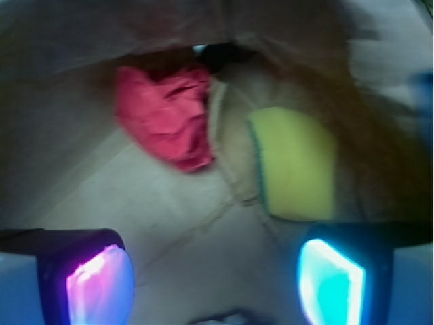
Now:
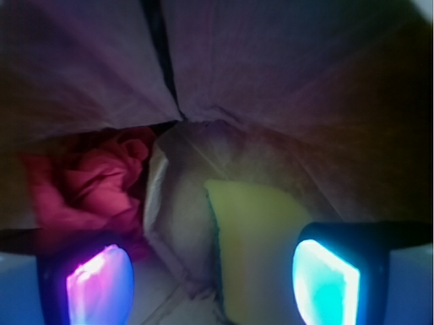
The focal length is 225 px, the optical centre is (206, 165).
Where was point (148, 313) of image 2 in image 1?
[204, 215]
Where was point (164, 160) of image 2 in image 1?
[222, 85]
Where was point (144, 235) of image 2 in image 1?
[209, 141]
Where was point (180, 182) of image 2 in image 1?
[228, 113]
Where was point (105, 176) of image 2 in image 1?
[185, 88]
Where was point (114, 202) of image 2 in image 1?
[192, 107]
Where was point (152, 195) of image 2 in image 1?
[215, 110]
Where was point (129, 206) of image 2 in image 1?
[202, 112]
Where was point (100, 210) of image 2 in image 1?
[183, 111]
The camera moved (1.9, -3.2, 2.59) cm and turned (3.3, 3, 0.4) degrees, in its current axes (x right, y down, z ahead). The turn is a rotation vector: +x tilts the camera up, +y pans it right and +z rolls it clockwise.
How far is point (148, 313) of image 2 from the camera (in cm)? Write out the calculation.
In image 1: (204, 215)
Lens distortion: too large to triangulate
Depth by eye ≈ 9.9 cm
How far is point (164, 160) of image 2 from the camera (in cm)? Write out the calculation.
In image 1: (222, 85)
Lens distortion: small
With the camera's turn undone = (222, 85) rotated by (-3.3, -3, -0.4) degrees = (210, 99)
Disparity in y = 99 − 160 = -61 px
Pixels from centre = 99 − 165 = -66 px
Depth = (focal length × move down − pixels from centre × move ahead) / disparity = (225 × (-3.2) − (-66) × 2.59) / (-61) = (-720 − (-170.94)) / (-61) = -549.06 / (-61) = 9.0 cm
